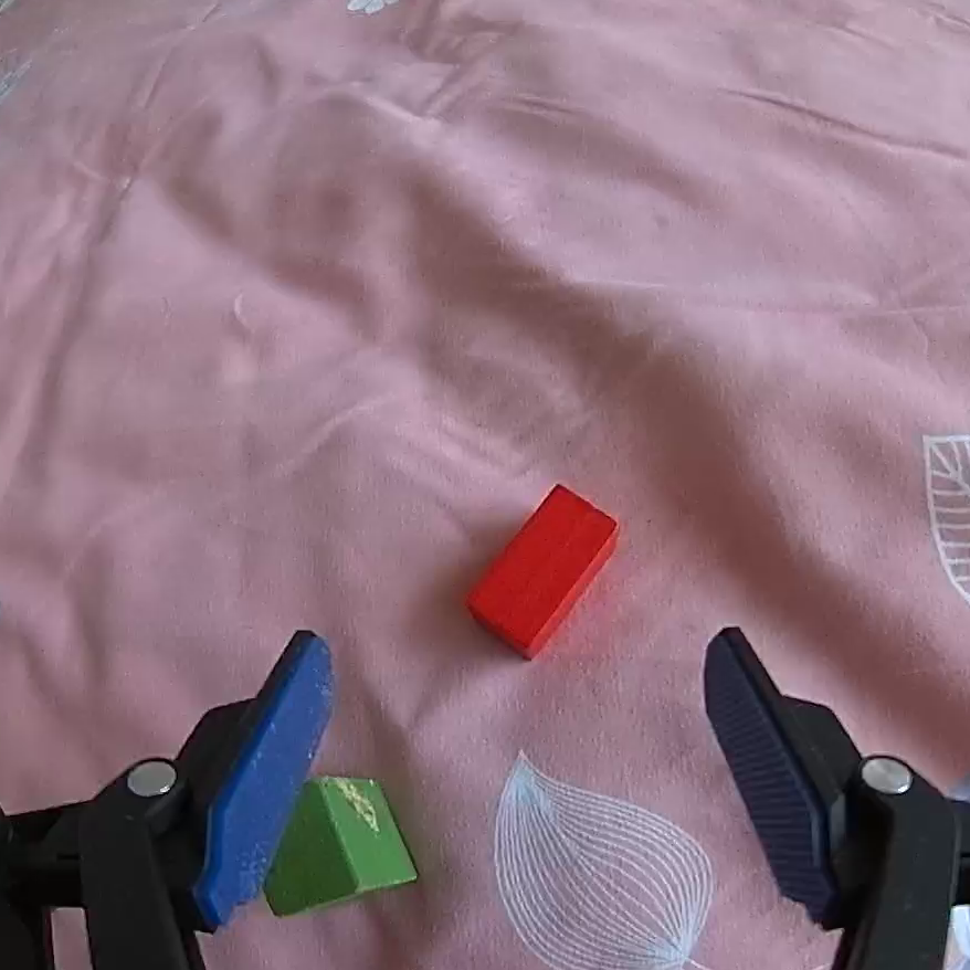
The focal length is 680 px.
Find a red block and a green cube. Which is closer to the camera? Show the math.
Red block: pixel (531, 588), depth ≈ 16.3 cm
Green cube: pixel (341, 846), depth ≈ 13.5 cm
Depths: 13.5 < 16.3
Answer: green cube
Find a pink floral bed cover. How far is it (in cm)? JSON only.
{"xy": [685, 144], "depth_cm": 22.9}
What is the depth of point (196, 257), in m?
0.263
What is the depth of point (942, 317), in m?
0.182
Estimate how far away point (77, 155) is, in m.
0.343
